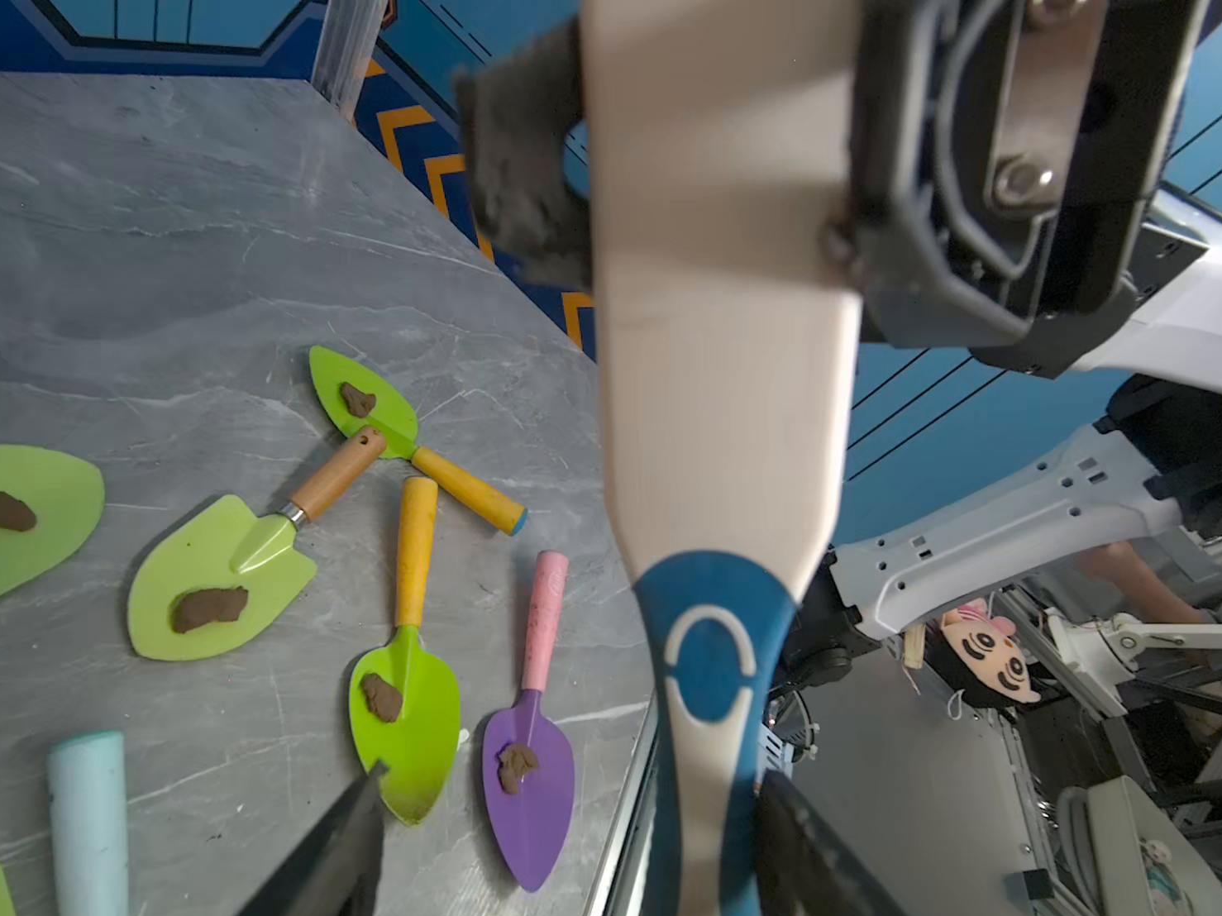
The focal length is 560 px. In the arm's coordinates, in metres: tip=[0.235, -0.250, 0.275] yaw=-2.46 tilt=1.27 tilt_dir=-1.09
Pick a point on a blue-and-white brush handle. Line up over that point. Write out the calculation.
Blue-and-white brush handle: at (716, 515)
Spot straight below the gripper: (573, 801)
Gap right in the image ≈ -0.009 m, after correcting for the viewing angle (in raw pixels, the point is right of the landing spot)
Gap up in the image ≈ 0.021 m
Image right, in the arm's axes = (cos(yaw), sin(yaw)) = (cos(-2.46), sin(-2.46)) = (-0.777, -0.630)
Image up, in the arm's axes = (-sin(yaw), cos(yaw)) = (0.630, -0.777)
Move = gap right × image right + gap up × image up = -0.009 × (-0.777, -0.630) + 0.021 × (0.630, -0.777) = (0.020, -0.011) m
Goal = tip + move = (0.235, -0.250) + (0.020, -0.011) = (0.255, -0.261) m
Distance to move = √(0.020² + (-0.011)²) = 0.023 m
Lined up before moving (within 0.02 m)? 0.023 ≥ 0.02, so no
